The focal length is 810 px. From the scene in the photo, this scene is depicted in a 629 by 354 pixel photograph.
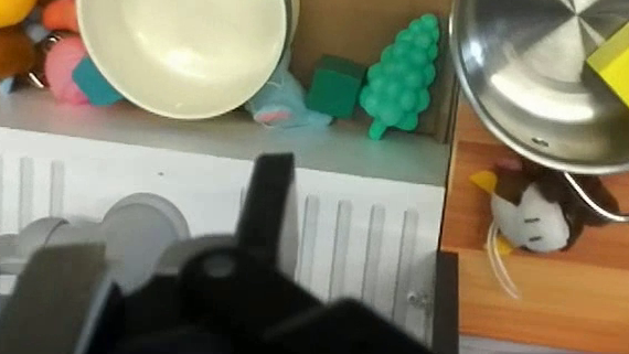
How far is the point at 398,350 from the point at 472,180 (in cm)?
36.3

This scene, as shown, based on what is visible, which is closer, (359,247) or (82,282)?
(82,282)

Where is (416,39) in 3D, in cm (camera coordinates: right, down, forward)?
(6.3, -8.5, 49.0)

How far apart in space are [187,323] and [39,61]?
1.497 ft

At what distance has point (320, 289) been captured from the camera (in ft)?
1.544

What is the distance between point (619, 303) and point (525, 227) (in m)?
0.089

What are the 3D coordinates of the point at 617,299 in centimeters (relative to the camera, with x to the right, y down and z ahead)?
(17.5, 7.1, 46.2)

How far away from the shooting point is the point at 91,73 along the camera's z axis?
1.633ft

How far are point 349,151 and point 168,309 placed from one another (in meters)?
0.370

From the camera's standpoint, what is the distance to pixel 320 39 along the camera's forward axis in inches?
20.64

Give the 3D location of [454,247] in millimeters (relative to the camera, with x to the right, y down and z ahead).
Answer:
(80, 40, 461)

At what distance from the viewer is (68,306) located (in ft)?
0.350

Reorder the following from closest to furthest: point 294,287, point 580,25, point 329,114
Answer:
point 294,287, point 580,25, point 329,114

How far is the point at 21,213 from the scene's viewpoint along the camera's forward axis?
19.05 inches

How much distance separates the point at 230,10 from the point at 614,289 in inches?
11.36

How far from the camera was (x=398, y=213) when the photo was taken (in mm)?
449

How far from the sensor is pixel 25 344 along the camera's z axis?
0.100 m

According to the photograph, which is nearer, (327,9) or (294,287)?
(294,287)

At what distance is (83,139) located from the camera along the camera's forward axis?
0.468 metres

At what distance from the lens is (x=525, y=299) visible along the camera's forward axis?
47.1 centimetres

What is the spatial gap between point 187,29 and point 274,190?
1.325 ft

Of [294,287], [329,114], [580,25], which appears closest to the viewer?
[294,287]
